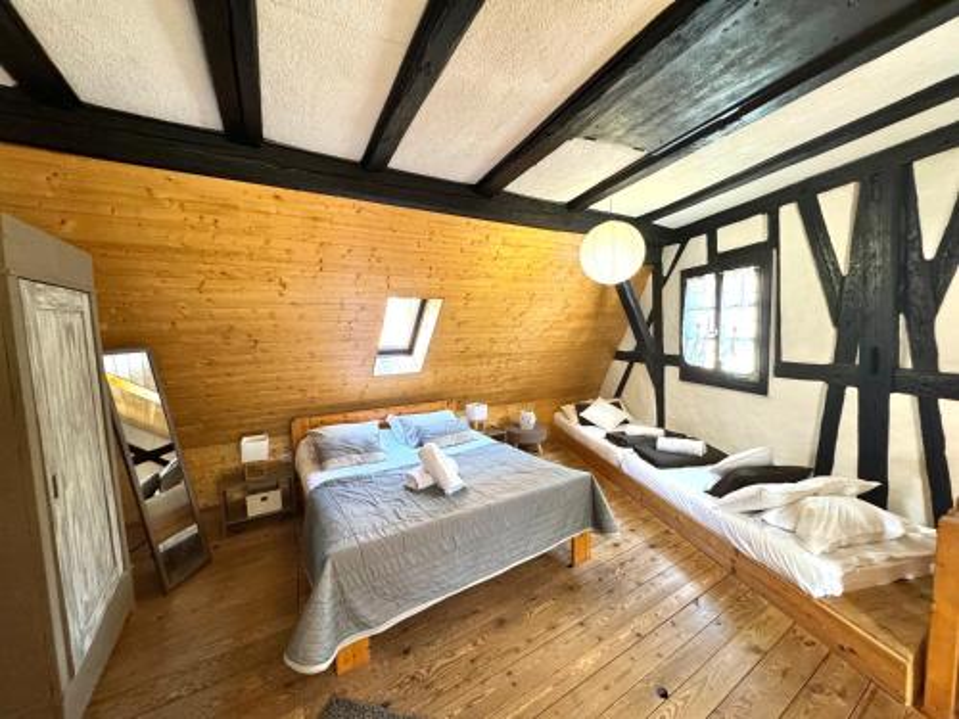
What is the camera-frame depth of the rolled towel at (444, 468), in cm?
229.9
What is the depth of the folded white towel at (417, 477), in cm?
231.8
